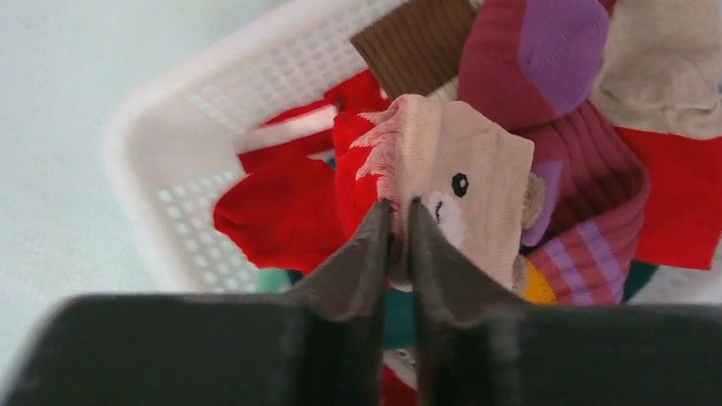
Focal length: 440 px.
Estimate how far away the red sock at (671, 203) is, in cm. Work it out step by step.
Physical span ~ 6.9 cm
Endpoints: (668, 265), (676, 136)
Span in the image = sqrt((676 - 668)**2 + (265 - 136)**2) = 129 px
Distance from the camera = focal length * physical span / span in the image = 440 * 6.9 / 129 = 23.5 cm
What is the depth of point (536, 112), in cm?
22.5
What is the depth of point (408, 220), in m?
0.128
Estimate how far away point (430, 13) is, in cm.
25.3
